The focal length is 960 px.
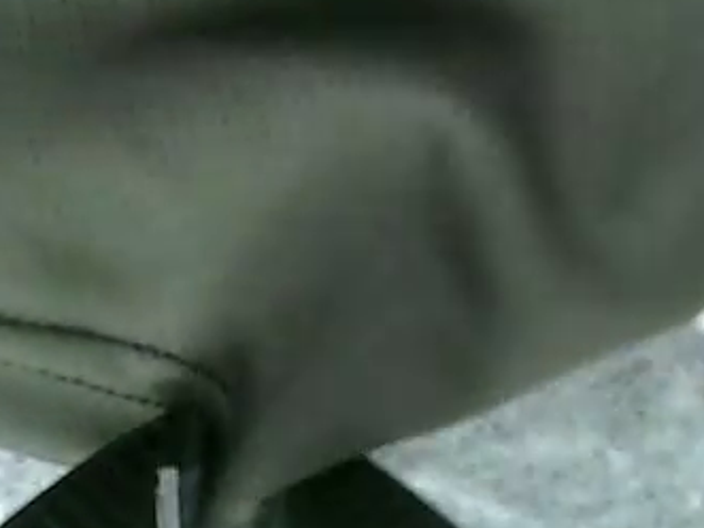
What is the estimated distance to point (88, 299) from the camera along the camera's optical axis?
3.96 inches

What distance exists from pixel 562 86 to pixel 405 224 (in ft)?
0.070

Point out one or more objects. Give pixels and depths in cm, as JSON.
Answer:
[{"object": "green shirt", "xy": [288, 171], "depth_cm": 9.7}]

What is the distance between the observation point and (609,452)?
5.23 inches

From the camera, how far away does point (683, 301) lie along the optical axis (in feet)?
0.370

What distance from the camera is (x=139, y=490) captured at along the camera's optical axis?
108mm

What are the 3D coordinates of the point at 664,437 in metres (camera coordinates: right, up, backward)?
(0.042, -0.023, -0.133)

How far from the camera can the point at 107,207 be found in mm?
95

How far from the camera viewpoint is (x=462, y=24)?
9.7cm

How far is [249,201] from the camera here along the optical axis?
0.322ft

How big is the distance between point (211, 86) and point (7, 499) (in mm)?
63

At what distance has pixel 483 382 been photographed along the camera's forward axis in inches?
4.49

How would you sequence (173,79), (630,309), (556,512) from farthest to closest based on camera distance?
(556,512), (630,309), (173,79)

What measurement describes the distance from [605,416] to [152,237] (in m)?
0.066

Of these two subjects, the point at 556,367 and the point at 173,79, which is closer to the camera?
the point at 173,79

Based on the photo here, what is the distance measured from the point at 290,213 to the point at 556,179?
28 millimetres

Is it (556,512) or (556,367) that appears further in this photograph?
(556,512)

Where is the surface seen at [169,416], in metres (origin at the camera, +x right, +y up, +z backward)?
(-0.022, -0.018, -0.112)
